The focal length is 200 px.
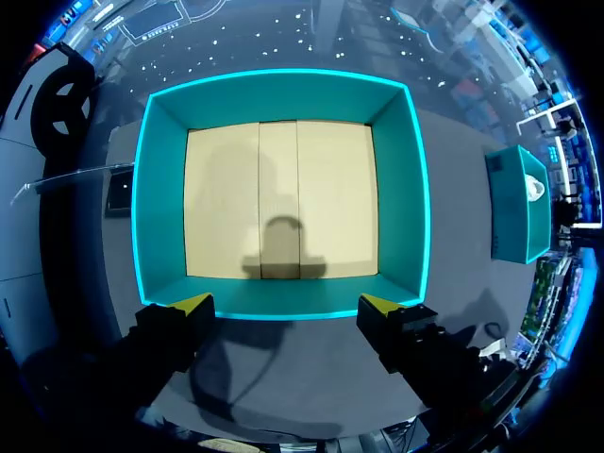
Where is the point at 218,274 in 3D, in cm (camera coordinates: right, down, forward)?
(-13.6, 8.6, 33.1)

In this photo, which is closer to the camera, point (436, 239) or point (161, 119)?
point (161, 119)

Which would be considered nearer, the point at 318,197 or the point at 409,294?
the point at 409,294

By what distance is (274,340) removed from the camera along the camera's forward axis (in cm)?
34.0

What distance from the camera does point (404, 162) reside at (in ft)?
0.79

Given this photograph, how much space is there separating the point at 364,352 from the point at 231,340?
0.28 meters

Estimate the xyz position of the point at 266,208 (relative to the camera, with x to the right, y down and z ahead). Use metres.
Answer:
(-0.048, -0.029, 0.331)

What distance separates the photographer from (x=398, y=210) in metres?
0.27

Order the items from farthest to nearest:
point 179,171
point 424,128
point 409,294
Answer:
1. point 424,128
2. point 179,171
3. point 409,294

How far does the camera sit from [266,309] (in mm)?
215

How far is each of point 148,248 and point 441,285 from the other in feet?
1.84

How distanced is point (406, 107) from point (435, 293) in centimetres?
38.6

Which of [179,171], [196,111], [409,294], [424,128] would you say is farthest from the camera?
[424,128]

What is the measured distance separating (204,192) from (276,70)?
0.23 metres

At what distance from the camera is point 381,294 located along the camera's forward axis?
0.23 m

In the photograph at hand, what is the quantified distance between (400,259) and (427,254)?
60 millimetres

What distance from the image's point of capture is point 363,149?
1.094ft

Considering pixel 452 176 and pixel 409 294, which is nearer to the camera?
pixel 409 294

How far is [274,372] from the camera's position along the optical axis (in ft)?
1.12

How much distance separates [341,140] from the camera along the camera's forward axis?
1.086 ft

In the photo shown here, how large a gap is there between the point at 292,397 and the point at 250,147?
0.55m

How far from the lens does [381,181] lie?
1.048 feet

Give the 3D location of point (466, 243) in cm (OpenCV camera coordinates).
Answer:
(41.8, 4.2, 35.2)
